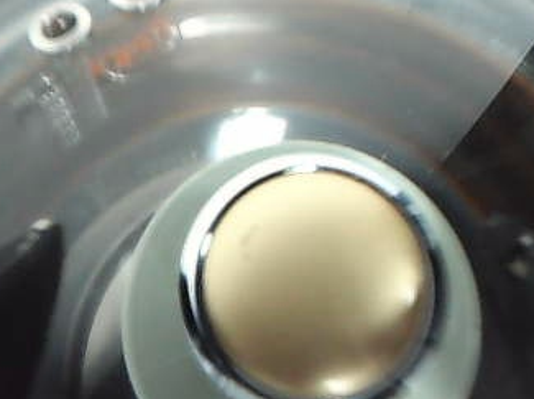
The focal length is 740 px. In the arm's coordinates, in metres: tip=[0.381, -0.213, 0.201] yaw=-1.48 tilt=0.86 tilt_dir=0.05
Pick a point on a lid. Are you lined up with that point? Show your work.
Lid: pixel (176, 41)
Where the gripper would land, going straight down: (274, 243)
Error right in the image ≈ -0.027 m
Error up in the image ≈ 0.082 m
Image right, in the arm's axes = (cos(yaw), sin(yaw)) = (cos(-1.48), sin(-1.48)) = (0.091, -0.996)
Image up, in the arm's axes = (-sin(yaw), cos(yaw)) = (0.996, 0.091)
Move = error right · image right + error up · image up = -0.027 · (0.091, -0.996) + 0.082 · (0.996, 0.091) = (0.079, 0.034) m
Goal = tip + move = (0.381, -0.213) + (0.079, 0.034) = (0.460, -0.179) m
Distance to move = √(0.079² + 0.034²) = 0.086 m
Lined up (within 0.02 m)? 0.086 ≥ 0.02, so no
